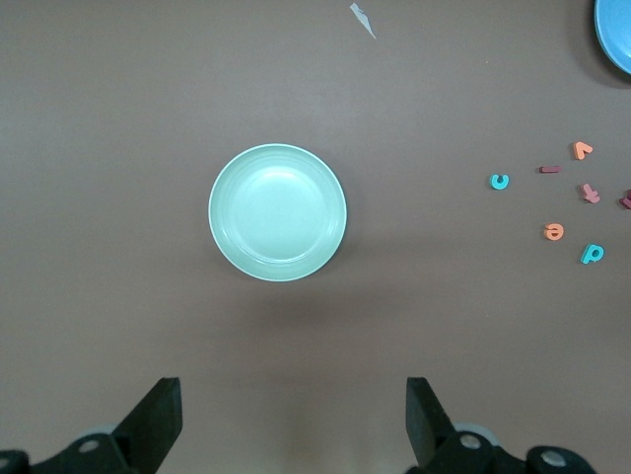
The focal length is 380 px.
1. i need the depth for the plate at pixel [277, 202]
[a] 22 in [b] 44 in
[a] 22 in
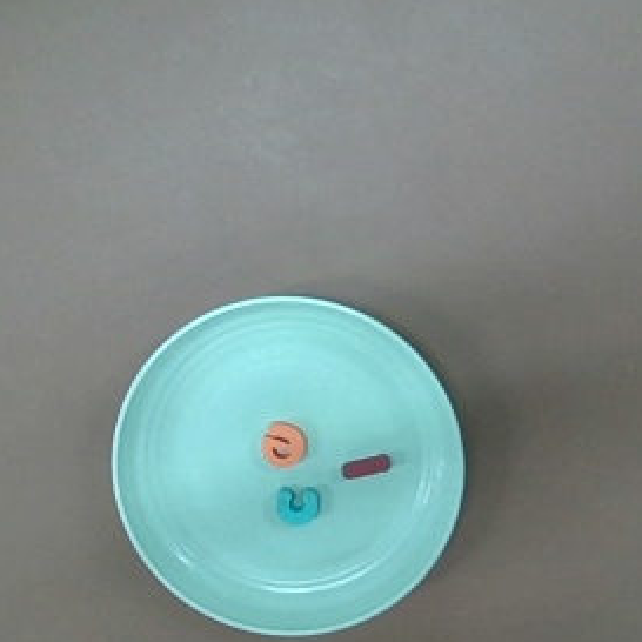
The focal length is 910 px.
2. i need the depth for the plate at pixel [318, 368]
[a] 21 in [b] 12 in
[a] 21 in
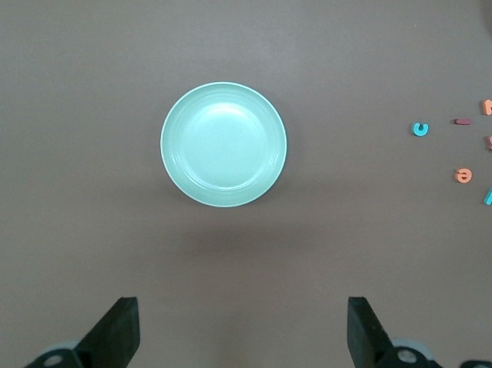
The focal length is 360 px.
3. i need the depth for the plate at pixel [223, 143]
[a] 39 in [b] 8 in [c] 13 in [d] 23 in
[d] 23 in
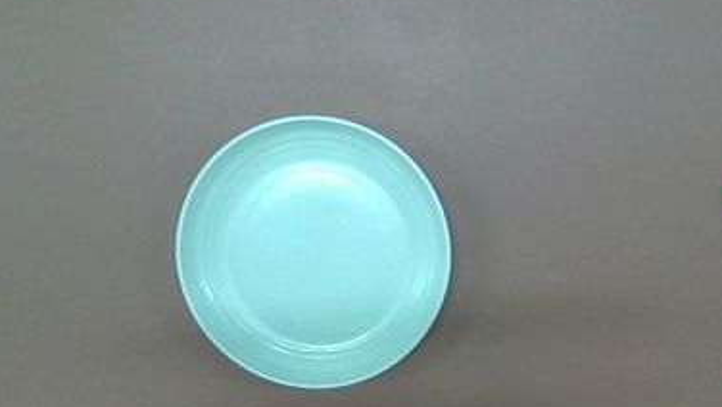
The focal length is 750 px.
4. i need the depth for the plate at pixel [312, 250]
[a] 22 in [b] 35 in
[a] 22 in
